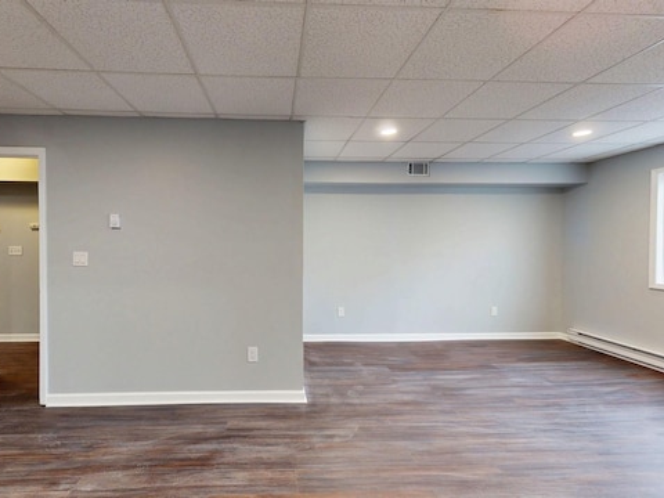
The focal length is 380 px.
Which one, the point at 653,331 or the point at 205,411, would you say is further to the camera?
the point at 653,331

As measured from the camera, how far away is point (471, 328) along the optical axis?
571 cm

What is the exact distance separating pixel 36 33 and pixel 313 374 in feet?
11.6

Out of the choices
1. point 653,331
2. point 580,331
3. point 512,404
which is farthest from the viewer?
point 580,331

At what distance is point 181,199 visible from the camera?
3.12 metres

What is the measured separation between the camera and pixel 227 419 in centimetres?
286

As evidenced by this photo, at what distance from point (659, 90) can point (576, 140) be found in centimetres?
137

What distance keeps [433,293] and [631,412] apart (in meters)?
2.55

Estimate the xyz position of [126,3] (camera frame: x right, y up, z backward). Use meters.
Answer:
(-0.90, 1.08, -1.57)

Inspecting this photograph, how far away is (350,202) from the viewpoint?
17.9 ft

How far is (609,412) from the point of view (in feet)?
11.1

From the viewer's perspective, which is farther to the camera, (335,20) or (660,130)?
(660,130)

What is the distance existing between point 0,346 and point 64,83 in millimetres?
4089

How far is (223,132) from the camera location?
315cm

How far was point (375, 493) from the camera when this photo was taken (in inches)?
84.8

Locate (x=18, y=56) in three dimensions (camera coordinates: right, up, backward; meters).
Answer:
(-1.75, 1.08, -1.93)

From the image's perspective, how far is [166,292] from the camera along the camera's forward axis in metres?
3.11

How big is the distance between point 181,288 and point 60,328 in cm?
106

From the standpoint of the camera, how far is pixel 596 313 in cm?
538

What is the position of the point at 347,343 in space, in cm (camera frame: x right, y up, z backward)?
(20, -131, -533)

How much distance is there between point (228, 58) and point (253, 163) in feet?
3.82

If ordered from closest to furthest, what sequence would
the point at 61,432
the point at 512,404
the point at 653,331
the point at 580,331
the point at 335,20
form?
the point at 335,20 → the point at 61,432 → the point at 512,404 → the point at 653,331 → the point at 580,331

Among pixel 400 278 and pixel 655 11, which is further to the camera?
pixel 400 278
